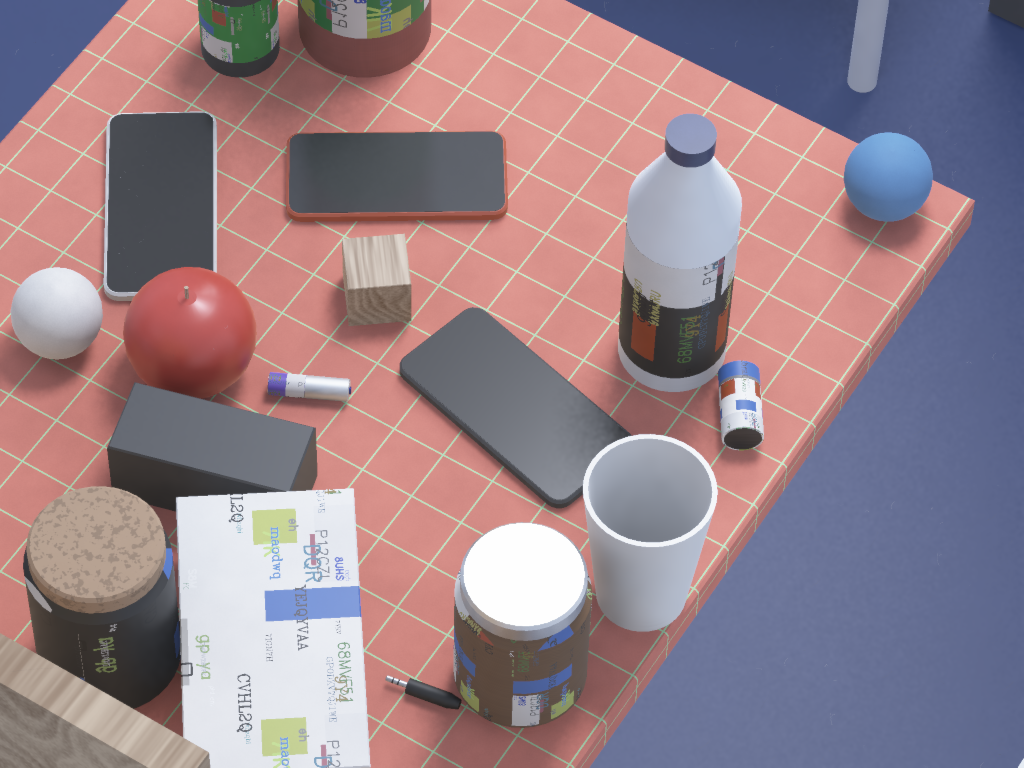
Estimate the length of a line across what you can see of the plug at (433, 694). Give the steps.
Physical span ≈ 4.7 cm
Edges: (386, 677), (460, 704)
Span in the image = sqrt((460 - 386)^2 + (704 - 677)^2) = 79 px
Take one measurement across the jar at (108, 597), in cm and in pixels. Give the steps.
Physical span ≈ 8.3 cm
Edges: (29, 606), (175, 591)
Span in the image = sqrt((175 - 29)^2 + (606 - 591)^2) = 147 px
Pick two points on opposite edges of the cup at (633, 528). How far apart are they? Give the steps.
Physical span ≈ 7.1 cm
Edges: (586, 514), (701, 549)
Span in the image = sqrt((701 - 586)^2 + (549 - 514)^2) = 120 px
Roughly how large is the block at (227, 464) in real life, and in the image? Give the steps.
Physical span ≈ 12.4 cm
Edges: (112, 436), (312, 486)
Span in the image = sqrt((312 - 112)^2 + (486 - 436)^2) = 206 px
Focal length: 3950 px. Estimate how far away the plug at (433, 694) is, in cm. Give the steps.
Depth = focal length * physical span / span in the image = 3950 * 4.7 / 79 = 235.0 cm
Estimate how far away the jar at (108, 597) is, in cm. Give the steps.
Depth = focal length * physical span / span in the image = 3950 * 8.3 / 147 = 223.0 cm
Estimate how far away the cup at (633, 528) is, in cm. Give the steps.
Depth = focal length * physical span / span in the image = 3950 * 7.1 / 120 = 233.7 cm
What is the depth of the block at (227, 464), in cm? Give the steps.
Depth = focal length * physical span / span in the image = 3950 * 12.4 / 206 = 237.8 cm
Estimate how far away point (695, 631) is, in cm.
339.2
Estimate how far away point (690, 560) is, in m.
2.293
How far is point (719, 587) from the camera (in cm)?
341.8
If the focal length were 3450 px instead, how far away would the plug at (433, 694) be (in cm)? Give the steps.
Depth = focal length * physical span / span in the image = 3450 * 4.7 / 79 = 205.3 cm
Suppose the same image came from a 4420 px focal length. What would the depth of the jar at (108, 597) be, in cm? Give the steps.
Depth = focal length * physical span / span in the image = 4420 * 8.3 / 147 = 249.6 cm
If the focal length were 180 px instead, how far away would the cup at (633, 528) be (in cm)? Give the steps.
Depth = focal length * physical span / span in the image = 180 * 7.1 / 120 = 10.7 cm
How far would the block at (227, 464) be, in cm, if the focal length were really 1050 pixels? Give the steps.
Depth = focal length * physical span / span in the image = 1050 * 12.4 / 206 = 63.2 cm
